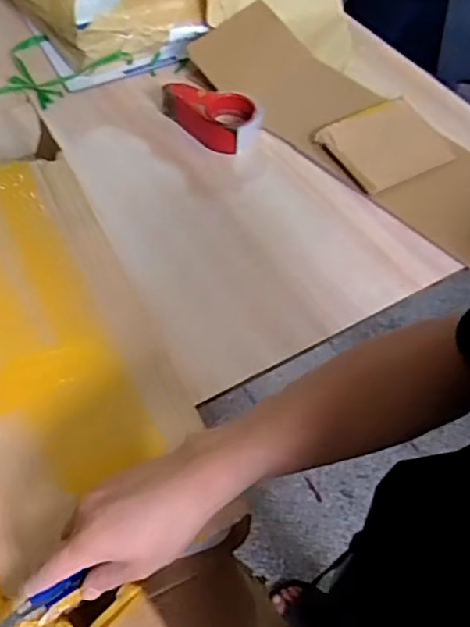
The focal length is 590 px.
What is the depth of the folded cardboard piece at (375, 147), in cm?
96.3
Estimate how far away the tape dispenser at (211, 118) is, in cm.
102.0
